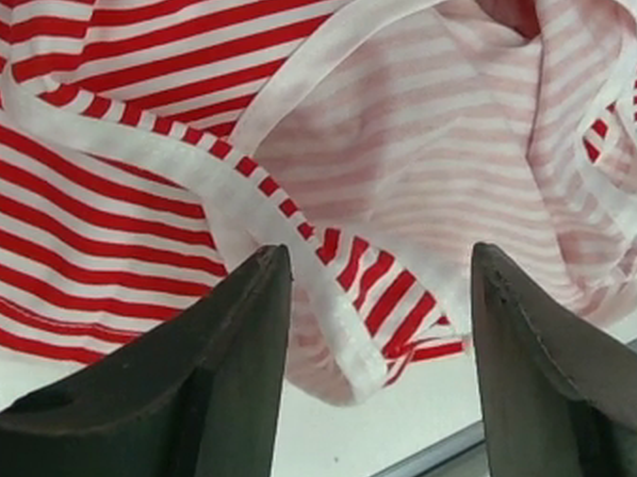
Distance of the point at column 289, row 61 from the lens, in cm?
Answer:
around 22.2cm
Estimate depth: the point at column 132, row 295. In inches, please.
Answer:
around 9.8in
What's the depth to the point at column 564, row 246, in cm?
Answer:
around 29.3cm
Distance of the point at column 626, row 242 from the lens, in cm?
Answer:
around 28.2cm
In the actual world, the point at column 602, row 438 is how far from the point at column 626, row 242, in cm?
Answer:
around 24.1cm
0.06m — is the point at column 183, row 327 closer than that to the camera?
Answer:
no
